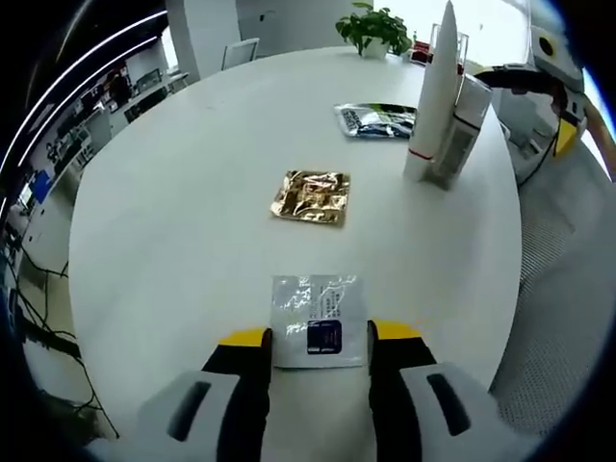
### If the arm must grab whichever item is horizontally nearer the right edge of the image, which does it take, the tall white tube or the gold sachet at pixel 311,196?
the tall white tube

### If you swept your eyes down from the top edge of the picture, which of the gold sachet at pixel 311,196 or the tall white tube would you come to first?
the tall white tube

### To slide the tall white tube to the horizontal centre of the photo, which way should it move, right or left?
left

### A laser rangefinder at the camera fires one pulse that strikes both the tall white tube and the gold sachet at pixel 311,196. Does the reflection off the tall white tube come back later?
no

